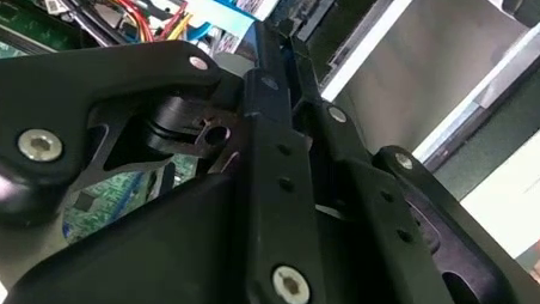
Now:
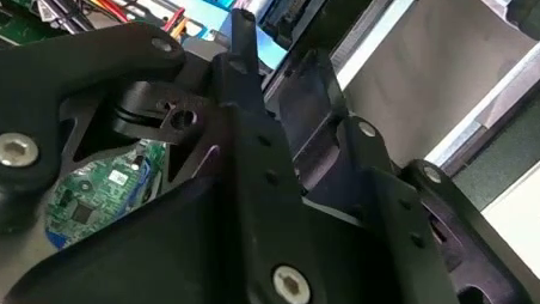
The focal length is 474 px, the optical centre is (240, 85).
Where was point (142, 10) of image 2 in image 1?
[144, 1]
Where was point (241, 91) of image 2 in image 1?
moved
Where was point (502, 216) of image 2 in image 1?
[490, 192]
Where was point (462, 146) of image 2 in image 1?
[462, 125]
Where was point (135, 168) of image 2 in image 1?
hidden
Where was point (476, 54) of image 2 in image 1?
[470, 41]
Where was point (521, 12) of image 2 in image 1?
[515, 2]
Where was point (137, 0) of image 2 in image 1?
out of view
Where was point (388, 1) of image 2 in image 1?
out of view
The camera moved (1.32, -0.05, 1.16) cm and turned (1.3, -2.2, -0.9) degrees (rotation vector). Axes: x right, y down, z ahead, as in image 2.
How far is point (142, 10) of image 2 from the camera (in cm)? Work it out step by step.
Match in image 1: (144, 1)
Lens distortion: small
Without the rotation = (144, 1) rotated by (-1.3, 2.2, 0.9) degrees = (164, 11)
Shift in x = 164 - 142 = 22 px
Pixels from centre = 164 - 240 = -76 px
Depth = (focal length · move right - pixels from centre · move ahead) / shift = (474 · 1.32 - (-76) · 1.16) / 22 = (625.68 - (-88.16)) / 22 = 713.84 / 22 = 32.4 cm
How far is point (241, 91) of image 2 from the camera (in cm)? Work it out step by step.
Match in image 1: it moved, so can't triangulate
Depth ≈ 11.0 cm
